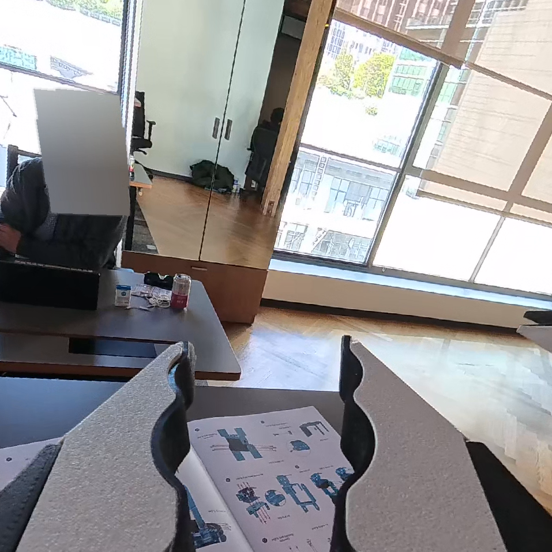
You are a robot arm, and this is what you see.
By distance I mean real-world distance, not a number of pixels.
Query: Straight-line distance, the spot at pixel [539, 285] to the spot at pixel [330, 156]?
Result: 9.5 feet
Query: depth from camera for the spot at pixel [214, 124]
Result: 9.4 feet
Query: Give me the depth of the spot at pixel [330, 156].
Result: 12.6 feet
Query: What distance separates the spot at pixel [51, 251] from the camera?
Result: 6.1 feet
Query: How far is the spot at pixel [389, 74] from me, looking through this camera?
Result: 12.3 feet
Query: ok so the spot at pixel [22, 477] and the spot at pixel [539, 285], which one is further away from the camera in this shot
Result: The spot at pixel [539, 285]
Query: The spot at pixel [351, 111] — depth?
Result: 12.4 feet
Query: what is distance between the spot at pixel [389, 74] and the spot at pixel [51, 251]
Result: 9.3 feet
